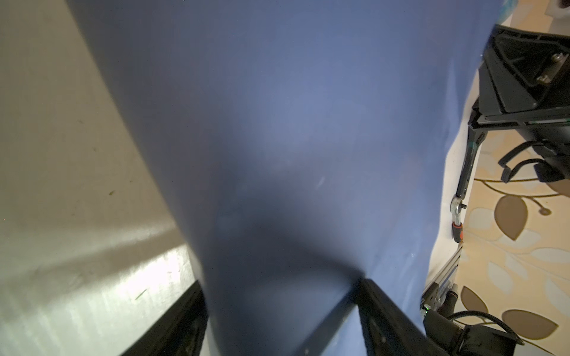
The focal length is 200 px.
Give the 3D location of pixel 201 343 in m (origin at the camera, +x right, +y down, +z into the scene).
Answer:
(-0.036, 0.067, 0.085)

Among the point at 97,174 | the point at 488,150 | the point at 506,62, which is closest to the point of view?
the point at 97,174

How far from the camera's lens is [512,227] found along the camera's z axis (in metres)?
0.517

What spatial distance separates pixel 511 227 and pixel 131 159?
2.641ft

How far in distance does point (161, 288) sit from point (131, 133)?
8.0 centimetres

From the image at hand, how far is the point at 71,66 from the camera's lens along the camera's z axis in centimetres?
7.5

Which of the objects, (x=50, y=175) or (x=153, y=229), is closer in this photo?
(x=50, y=175)

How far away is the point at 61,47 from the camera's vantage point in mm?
73

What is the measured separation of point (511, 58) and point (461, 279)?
68.4cm

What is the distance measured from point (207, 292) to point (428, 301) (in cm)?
55.8

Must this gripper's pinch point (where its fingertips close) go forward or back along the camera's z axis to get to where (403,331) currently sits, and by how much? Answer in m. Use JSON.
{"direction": "back", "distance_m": 0.032}

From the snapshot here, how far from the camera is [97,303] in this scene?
0.312 ft

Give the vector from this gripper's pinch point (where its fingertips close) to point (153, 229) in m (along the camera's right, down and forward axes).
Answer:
(-0.068, -0.026, 0.009)

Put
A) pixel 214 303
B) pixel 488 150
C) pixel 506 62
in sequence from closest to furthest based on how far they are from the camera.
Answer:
pixel 214 303, pixel 506 62, pixel 488 150

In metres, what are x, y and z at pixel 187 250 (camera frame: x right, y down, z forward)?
(-0.056, 0.039, 0.114)

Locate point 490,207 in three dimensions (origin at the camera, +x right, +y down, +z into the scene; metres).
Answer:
(0.569, 0.077, 0.543)

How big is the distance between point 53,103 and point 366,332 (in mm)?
151

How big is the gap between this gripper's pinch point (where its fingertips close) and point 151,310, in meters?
0.078

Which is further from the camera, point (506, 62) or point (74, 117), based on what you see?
point (506, 62)

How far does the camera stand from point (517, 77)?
0.193m

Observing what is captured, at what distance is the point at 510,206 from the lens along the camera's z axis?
51.2 cm

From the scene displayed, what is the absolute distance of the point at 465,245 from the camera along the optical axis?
0.603m

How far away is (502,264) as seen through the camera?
0.546 meters

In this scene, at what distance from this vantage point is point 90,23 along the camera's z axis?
0.075 m

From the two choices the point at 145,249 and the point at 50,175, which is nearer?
the point at 50,175

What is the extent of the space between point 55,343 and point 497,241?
2.745ft

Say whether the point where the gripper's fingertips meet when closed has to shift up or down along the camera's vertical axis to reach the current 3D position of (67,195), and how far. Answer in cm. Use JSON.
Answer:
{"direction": "up", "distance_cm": 4.4}
